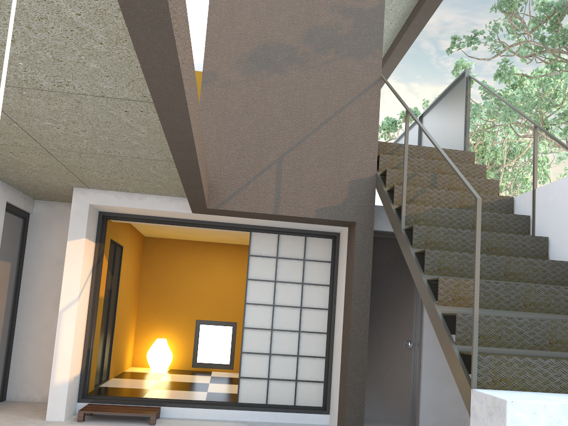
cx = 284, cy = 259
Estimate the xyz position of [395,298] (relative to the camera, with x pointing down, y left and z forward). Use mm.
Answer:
(404, -1161, 5088)

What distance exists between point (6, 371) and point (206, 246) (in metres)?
3.54

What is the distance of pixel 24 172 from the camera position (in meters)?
4.28

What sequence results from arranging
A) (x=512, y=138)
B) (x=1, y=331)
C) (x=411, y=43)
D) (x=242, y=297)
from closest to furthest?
(x=1, y=331)
(x=411, y=43)
(x=242, y=297)
(x=512, y=138)

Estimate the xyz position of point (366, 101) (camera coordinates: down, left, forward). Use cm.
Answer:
(-155, -81, 482)

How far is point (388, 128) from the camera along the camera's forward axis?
1108cm

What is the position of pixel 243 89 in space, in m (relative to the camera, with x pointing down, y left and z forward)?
(-1.62, 0.39, 4.69)

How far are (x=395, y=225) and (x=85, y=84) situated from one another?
2593mm

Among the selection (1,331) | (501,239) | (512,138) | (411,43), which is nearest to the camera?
(501,239)

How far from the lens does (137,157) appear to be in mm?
3608

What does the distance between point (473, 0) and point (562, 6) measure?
553 inches

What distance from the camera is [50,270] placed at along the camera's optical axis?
539cm

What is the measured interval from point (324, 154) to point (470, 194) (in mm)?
1387

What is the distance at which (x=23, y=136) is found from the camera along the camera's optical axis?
130 inches

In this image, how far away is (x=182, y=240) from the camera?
7921 millimetres

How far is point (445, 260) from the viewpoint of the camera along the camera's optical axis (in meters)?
3.48

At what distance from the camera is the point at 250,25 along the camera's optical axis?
476 centimetres

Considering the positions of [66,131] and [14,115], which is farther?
[66,131]

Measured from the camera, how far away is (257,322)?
5253 mm

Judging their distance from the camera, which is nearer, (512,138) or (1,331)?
(1,331)

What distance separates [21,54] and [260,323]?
3.59 m

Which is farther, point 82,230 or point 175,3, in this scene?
point 82,230

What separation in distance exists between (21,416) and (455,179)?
461 centimetres
